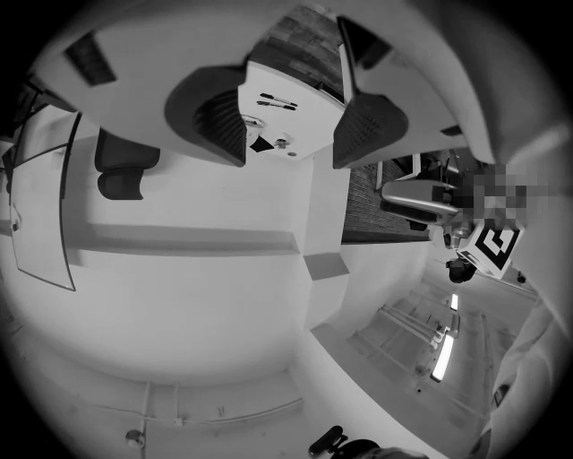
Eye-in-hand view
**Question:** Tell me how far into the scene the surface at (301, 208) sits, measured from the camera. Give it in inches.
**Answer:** 40.9 in

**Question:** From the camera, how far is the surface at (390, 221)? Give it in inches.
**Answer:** 76.0 in

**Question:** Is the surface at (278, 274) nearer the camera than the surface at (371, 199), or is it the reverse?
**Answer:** the surface at (278, 274)

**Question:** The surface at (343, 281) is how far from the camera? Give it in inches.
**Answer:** 41.4 in

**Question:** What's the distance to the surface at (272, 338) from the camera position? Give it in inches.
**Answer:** 43.0 in

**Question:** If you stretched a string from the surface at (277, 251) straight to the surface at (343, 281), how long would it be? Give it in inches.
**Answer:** 24.2 in

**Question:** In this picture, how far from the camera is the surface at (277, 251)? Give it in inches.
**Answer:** 41.5 in

